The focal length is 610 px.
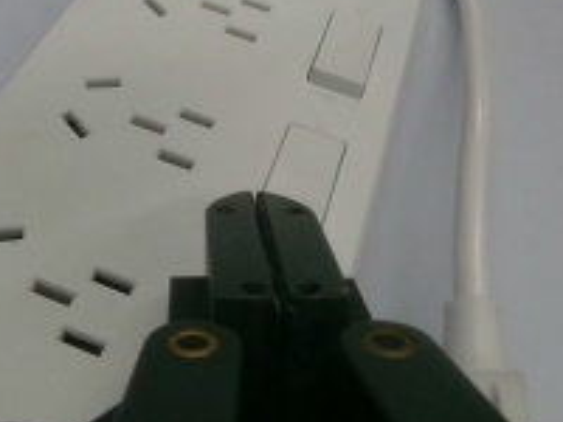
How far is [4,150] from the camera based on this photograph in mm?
122

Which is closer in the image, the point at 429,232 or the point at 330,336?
the point at 330,336

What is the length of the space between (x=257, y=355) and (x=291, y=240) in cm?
1.9

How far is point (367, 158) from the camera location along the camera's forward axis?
0.470ft

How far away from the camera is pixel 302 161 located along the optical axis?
138 millimetres

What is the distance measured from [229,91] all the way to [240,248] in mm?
67

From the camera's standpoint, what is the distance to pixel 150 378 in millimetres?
65

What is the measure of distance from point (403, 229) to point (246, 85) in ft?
0.186

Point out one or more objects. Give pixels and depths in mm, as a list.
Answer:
- power strip (60,240): 114 mm

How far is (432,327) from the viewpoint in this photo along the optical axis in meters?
0.153

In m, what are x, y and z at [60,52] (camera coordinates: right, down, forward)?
(-0.053, -0.038, 0.141)

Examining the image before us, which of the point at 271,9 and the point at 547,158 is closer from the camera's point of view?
the point at 271,9

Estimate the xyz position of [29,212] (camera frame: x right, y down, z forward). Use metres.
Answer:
(-0.050, 0.000, 0.116)

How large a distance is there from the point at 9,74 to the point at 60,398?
0.107m

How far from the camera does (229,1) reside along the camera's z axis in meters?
0.164

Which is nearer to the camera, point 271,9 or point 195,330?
point 195,330

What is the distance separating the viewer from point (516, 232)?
0.174m

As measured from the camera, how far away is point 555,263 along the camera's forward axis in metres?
0.171
